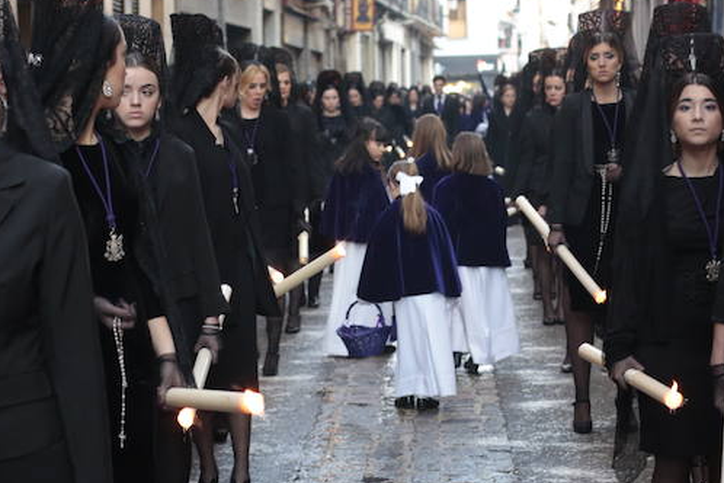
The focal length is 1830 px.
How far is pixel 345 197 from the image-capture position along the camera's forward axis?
13.5 metres

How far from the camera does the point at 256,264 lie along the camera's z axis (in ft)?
25.8

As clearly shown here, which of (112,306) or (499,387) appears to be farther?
(499,387)

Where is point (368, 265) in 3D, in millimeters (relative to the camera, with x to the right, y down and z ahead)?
(39, 143, 10924)

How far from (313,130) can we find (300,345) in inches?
79.1

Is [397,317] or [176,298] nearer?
[176,298]

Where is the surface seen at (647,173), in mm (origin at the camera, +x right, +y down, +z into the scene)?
(986, -233, 6298)

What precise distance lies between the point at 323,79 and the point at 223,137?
11.0m

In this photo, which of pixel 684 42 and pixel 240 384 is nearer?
pixel 684 42

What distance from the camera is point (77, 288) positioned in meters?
3.94

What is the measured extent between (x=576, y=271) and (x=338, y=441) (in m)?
1.99

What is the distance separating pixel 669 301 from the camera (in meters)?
6.16

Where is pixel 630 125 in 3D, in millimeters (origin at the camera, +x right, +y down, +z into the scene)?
(970, -418, 6604)

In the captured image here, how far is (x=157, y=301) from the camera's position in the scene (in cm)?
522

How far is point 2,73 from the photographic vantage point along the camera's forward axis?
440 centimetres

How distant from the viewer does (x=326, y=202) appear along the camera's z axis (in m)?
13.7

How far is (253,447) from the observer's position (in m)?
9.44

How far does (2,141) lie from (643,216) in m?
2.58

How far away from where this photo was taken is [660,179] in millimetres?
6277

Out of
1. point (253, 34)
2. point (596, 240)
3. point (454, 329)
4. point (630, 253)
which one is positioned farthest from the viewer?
point (253, 34)

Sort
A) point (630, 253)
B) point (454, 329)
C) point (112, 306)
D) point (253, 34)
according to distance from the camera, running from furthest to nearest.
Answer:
point (253, 34) > point (454, 329) > point (630, 253) > point (112, 306)

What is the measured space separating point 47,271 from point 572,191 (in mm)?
6432

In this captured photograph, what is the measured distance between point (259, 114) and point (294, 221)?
0.86m
